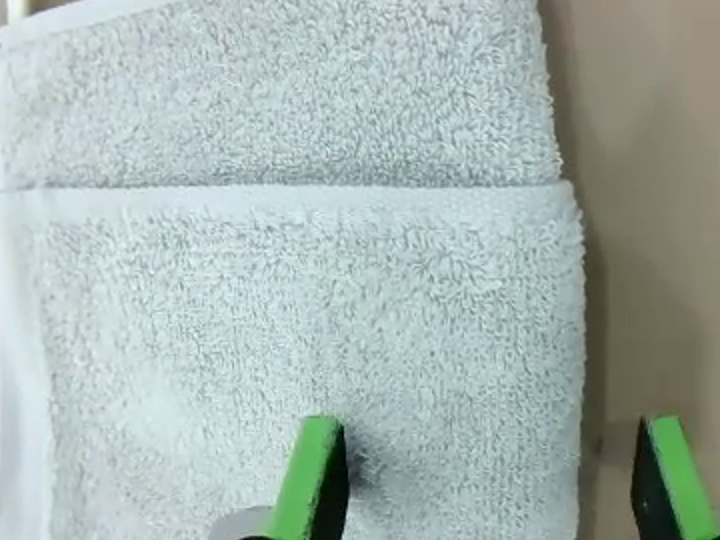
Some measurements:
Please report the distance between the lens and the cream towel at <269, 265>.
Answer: 6.4 in.
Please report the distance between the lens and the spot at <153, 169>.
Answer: 7.0 in.
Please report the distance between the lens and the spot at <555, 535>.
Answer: 5.7 in.
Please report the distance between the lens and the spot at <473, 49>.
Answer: 5.2 in.
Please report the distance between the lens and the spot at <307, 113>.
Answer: 6.0 in.
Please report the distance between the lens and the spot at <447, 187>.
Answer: 5.6 in.
